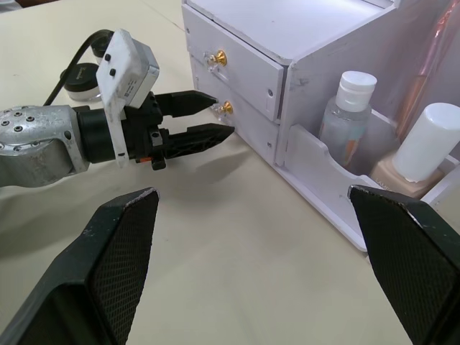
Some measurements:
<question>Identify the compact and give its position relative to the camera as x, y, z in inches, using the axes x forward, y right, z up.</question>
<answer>(13.9, -7.4, 4.1)</answer>
